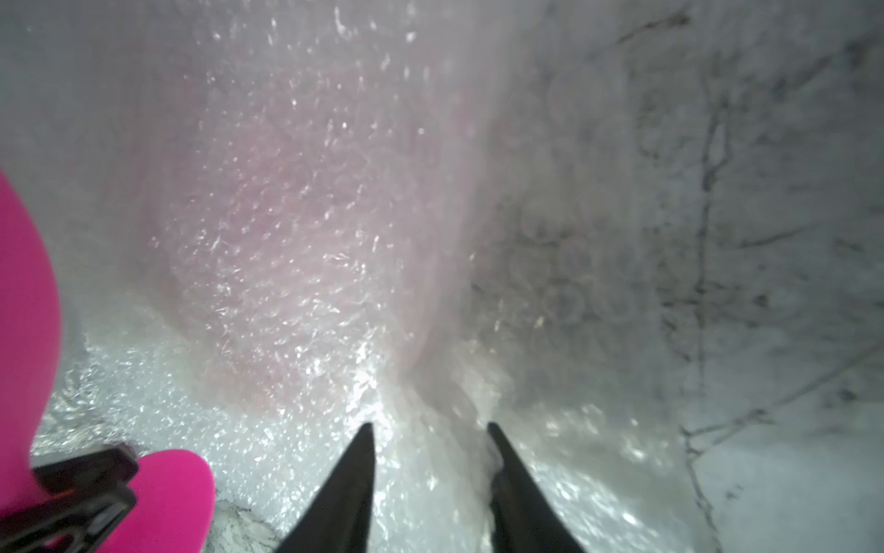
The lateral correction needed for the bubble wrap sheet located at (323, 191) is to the left.
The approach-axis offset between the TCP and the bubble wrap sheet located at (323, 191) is 4.9 cm.
